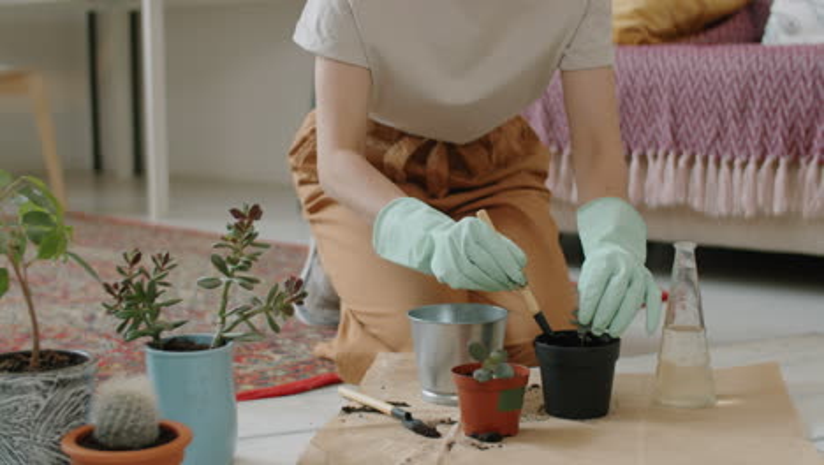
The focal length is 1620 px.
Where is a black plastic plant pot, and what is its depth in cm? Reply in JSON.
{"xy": [576, 374], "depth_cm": 184.7}
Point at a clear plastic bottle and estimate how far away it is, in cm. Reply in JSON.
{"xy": [684, 340], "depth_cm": 195.5}
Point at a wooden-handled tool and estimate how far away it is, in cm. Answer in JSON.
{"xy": [523, 289], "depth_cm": 188.9}
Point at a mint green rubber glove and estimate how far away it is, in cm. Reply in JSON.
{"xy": [448, 247], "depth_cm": 194.7}
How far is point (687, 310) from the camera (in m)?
1.95
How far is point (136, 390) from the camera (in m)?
1.52
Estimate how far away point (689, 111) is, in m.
3.20
